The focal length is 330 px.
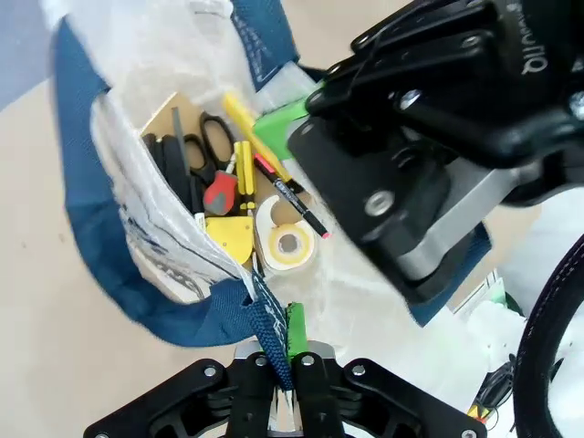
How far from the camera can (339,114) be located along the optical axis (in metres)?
0.106

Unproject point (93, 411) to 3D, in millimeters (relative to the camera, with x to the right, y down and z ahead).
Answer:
(-271, 256, 343)

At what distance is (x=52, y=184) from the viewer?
1.052 ft

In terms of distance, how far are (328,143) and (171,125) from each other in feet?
1.015

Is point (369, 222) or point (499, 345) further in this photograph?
point (499, 345)

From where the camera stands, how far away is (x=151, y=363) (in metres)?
0.371

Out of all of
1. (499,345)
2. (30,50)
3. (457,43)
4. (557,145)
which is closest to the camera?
(557,145)

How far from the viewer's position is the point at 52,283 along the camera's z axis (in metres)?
0.325

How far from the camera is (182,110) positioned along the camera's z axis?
36.1 cm

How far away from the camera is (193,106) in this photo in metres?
0.369

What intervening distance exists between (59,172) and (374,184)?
1.278 feet

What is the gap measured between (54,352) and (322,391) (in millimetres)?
414

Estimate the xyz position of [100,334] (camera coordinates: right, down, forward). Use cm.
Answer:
(-23.7, 13.7, 34.8)

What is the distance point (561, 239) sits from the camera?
3.241 feet

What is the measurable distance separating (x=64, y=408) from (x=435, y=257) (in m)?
0.499

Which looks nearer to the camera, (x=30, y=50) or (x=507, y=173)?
(x=507, y=173)

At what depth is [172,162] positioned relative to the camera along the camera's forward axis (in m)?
0.337

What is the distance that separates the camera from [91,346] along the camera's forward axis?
344 mm

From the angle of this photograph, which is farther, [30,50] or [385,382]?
[30,50]

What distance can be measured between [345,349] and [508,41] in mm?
450

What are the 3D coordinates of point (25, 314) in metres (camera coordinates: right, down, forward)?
(-0.338, 0.115, 0.311)

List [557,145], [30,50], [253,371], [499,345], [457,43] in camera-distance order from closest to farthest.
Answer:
[557,145] → [457,43] → [253,371] → [30,50] → [499,345]

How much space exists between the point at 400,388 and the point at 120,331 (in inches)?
14.69
